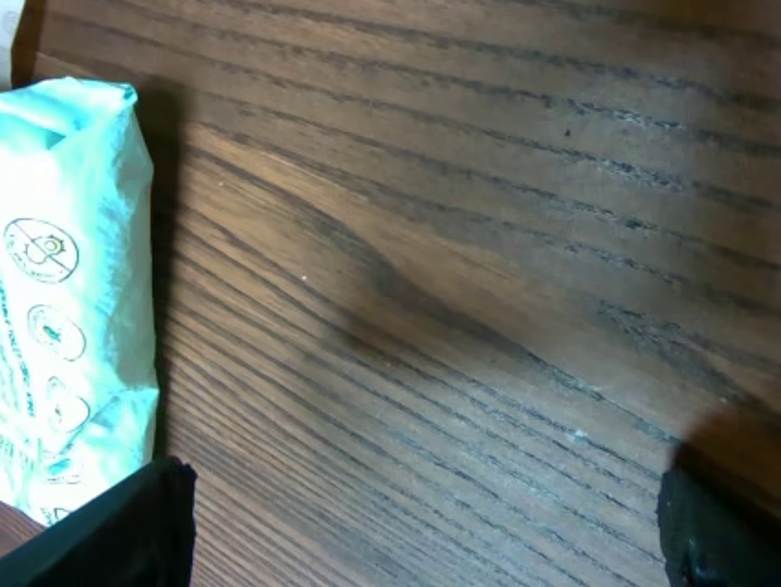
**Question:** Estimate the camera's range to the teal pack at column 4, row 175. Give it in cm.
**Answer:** roughly 10.1 cm

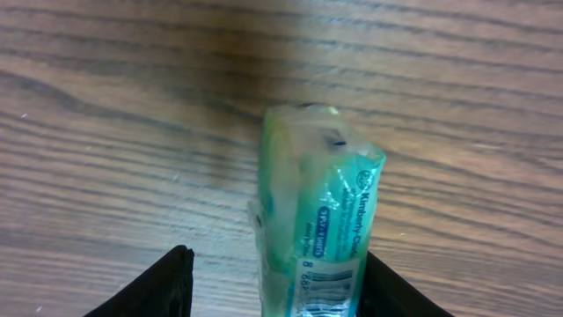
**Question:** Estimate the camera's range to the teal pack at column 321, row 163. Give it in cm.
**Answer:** roughly 6.6 cm

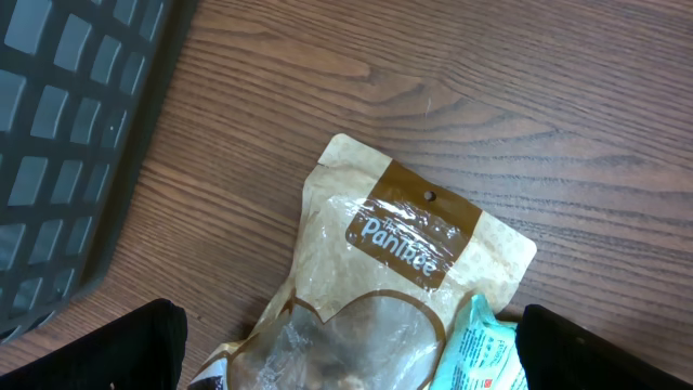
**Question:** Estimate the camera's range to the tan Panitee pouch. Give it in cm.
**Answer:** roughly 22.3 cm

